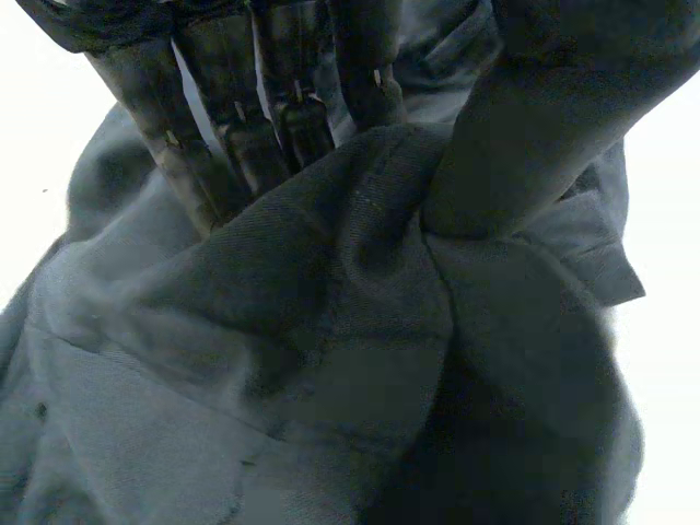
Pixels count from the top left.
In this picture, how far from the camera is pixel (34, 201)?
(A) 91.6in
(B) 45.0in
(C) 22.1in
(C) 22.1in
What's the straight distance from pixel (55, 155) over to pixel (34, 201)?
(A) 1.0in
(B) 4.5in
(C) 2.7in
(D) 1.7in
(C) 2.7in
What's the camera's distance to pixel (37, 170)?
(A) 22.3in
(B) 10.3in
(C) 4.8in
(A) 22.3in
